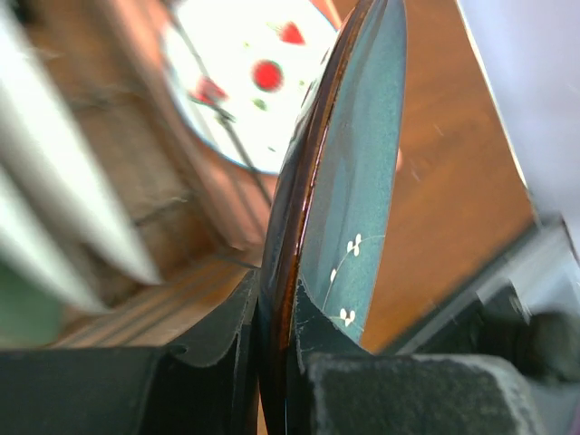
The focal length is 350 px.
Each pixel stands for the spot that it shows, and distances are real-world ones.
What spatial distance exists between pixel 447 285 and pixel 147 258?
1.299 ft

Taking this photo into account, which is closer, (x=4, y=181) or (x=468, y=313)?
(x=4, y=181)

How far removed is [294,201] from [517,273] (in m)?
0.607

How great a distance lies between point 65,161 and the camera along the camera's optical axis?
0.304m

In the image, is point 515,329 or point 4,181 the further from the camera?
point 515,329

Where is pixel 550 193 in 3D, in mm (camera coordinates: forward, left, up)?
(626, -456, 48)

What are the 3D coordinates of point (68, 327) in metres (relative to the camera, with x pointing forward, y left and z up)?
(0.295, 0.192, -0.091)

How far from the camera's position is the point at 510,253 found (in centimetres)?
57.0

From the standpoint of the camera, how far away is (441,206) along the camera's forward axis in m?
0.506

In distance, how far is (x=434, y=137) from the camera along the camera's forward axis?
511 mm

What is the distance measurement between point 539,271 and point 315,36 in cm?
52.5

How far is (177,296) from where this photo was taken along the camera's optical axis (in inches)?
13.23

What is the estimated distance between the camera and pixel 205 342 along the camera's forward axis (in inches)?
3.02

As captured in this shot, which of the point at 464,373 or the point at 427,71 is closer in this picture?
the point at 464,373

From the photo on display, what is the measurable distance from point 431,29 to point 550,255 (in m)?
0.431

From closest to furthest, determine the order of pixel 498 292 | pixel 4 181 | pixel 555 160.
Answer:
pixel 4 181
pixel 498 292
pixel 555 160

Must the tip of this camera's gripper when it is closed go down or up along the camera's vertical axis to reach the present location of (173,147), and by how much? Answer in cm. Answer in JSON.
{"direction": "up", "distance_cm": 9.4}

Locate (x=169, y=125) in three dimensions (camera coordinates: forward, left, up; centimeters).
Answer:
(33.1, 11.8, 8.9)

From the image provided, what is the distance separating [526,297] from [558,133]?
0.275 metres

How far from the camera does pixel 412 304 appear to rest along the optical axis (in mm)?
467

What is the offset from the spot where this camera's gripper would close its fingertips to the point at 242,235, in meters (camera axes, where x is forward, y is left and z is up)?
(0.194, 0.044, 0.010)

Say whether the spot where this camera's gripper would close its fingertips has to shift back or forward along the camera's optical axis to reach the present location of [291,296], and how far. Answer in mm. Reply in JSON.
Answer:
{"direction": "back", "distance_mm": 61}

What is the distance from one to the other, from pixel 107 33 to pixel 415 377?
0.396 m

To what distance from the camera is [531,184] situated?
2.110 feet

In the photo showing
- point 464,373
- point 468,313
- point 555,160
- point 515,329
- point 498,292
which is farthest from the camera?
point 555,160

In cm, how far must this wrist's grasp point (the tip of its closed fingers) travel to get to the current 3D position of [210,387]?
8.1

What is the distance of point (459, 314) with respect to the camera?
19.70 inches
